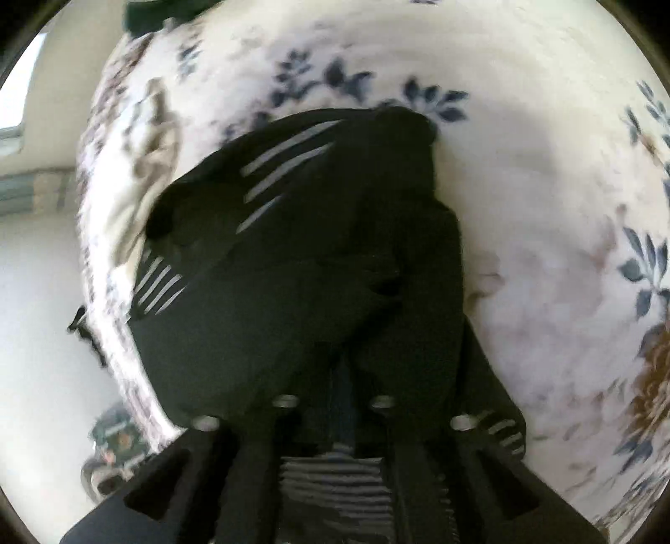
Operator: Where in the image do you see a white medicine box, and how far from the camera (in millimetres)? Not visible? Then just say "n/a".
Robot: n/a
Operator: How far off is the surface at (x=406, y=186) from whoever took this picture?
Robot: 150 mm.
Operator: camera to the surface at (x=205, y=185) distance pls
Robot: 224 mm.
Operator: Please determine how far apart the surface at (x=126, y=297) and the floral blanket at (x=523, y=188) are. Not visible? Then just say "n/a".
Robot: 635 mm.
